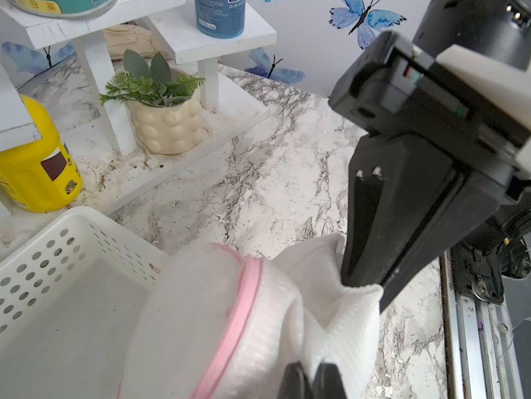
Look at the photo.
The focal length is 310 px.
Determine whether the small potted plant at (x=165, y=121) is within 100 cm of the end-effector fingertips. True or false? True.
